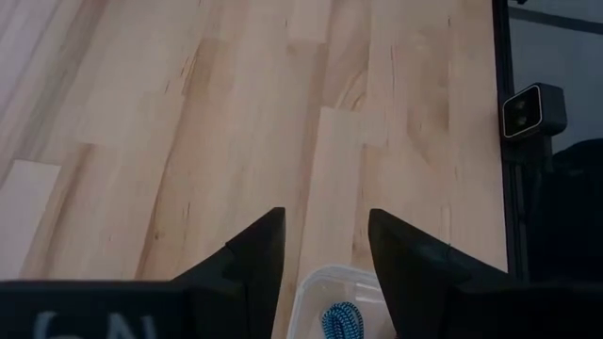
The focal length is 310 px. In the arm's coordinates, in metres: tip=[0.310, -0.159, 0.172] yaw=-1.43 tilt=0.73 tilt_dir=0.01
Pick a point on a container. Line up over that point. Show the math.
Container: at (306, 292)
Going straight down, the gripper lands at: (292, 265)
Error right in the image: about 0.012 m
Error up in the image: about -0.023 m
Image right, in the arm's axes = (cos(yaw), sin(yaw)) = (cos(-1.43), sin(-1.43)) = (0.140, -0.990)
Image up, in the arm's axes = (-sin(yaw), cos(yaw)) = (0.990, 0.140)
Move = error right * image right + error up * image up = 0.012 * (0.140, -0.990) + (-0.023) * (0.990, 0.140) = (-0.021, -0.015) m
New position = tip + move = (0.310, -0.159) + (-0.021, -0.015) = (0.289, -0.174) m
Distance to move = sqrt((-0.021)^2 + (-0.015)^2) = 0.026 m
Lined up already (within 0.02 m)? 0.026 >= 0.02, so no
